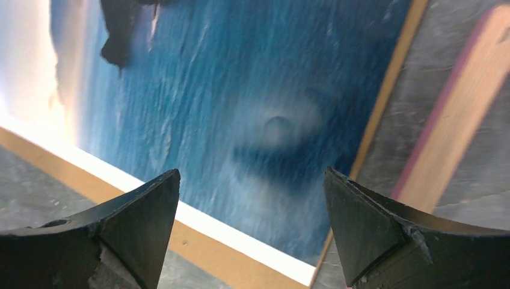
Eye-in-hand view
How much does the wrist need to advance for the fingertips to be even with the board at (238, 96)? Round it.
5 cm
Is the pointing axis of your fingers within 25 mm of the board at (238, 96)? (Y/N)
Y
